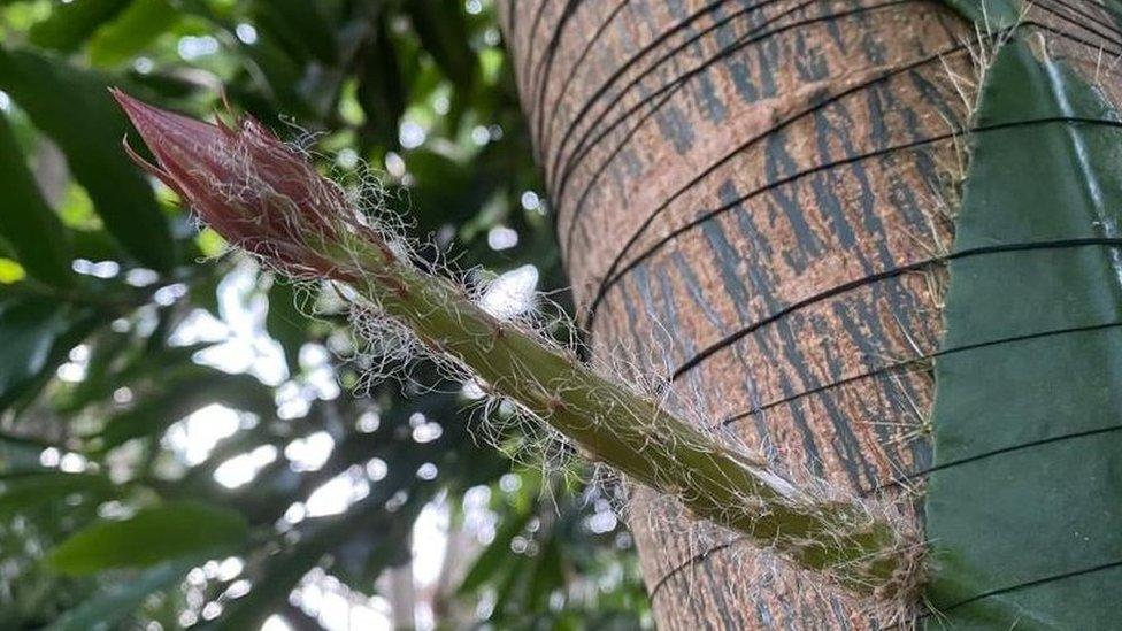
**The spot at (375, 81) and the green leaf at (151, 538): which one is nearer to the camera?**
green leaf at (151, 538)

**Guess how far the spot at (799, 110) is from the lens. I need it in m. Number only.**
0.867

**In the actual world, the spot at (743, 520) is how far from the green leaf at (151, 538) (m)? Number only.**
0.686

**What distance separates the spot at (799, 110) from the spot at (375, 81) (m)? Number only.**
0.727

**From this vantage point, how far off is the spot at (832, 455) (m)? Number only.**
0.788

**Find the depth of the spot at (743, 520). I need it in m. Number only.**
0.727

